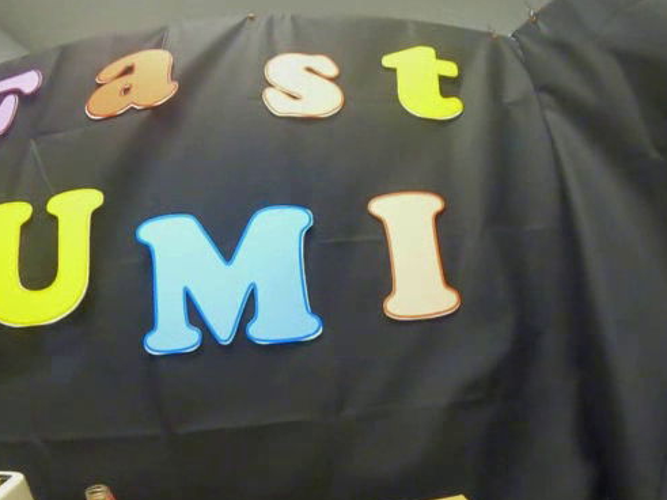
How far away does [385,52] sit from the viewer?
106.0 centimetres

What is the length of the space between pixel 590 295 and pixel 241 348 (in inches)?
28.65

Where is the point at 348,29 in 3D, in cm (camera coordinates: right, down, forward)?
(3.8, -72.0, 107.9)

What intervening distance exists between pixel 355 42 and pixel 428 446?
1.130 m

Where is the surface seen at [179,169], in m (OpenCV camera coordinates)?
(-0.318, -0.208, 0.875)

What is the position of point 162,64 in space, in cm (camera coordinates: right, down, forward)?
(-41.0, -55.1, 93.5)

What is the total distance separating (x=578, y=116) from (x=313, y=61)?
2.183ft

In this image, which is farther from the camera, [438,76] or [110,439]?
[438,76]

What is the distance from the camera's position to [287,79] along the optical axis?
3.228ft

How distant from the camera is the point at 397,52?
1.062m

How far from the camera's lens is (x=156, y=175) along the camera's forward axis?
863 mm

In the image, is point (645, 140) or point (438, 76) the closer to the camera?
point (645, 140)

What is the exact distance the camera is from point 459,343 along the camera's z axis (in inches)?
32.77

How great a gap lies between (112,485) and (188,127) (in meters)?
0.877

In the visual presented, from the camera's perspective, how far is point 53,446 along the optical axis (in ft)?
2.208

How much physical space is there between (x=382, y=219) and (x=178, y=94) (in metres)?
0.580

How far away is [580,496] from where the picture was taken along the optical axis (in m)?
0.648

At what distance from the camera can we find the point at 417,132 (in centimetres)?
97.9

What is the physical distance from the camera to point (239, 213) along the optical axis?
0.867 metres

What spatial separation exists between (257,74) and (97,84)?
394 mm
